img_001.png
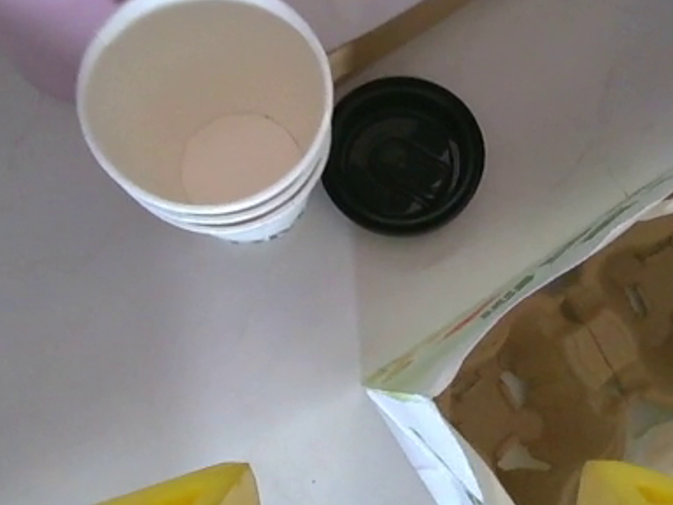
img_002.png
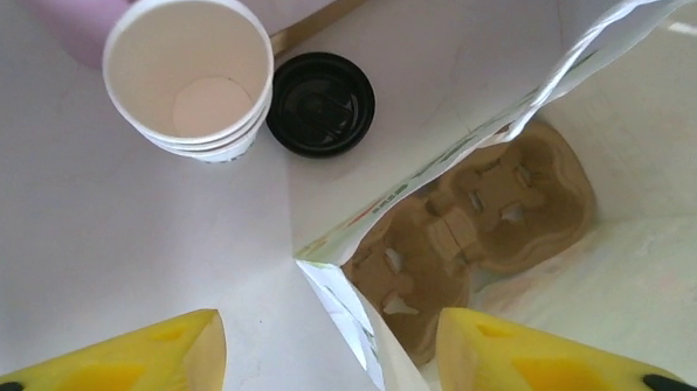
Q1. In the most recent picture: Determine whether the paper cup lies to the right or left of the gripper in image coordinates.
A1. Left

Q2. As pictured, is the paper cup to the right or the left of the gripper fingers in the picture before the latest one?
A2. Left

